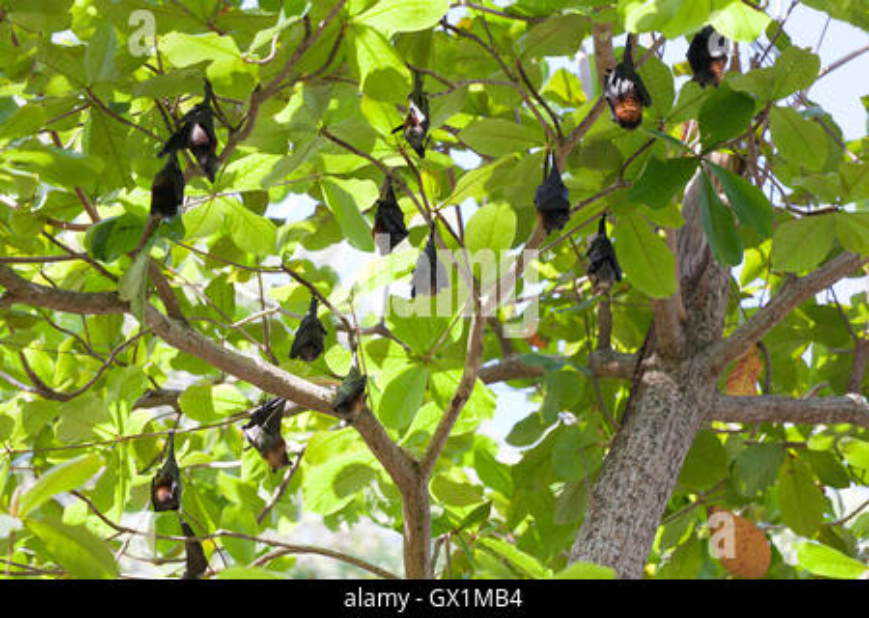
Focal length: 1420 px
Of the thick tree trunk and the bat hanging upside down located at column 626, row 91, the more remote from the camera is the thick tree trunk.
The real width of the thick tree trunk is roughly 0.23m.
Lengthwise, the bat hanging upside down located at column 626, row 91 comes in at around 0.22m.
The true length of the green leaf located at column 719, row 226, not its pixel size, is 0.24m.
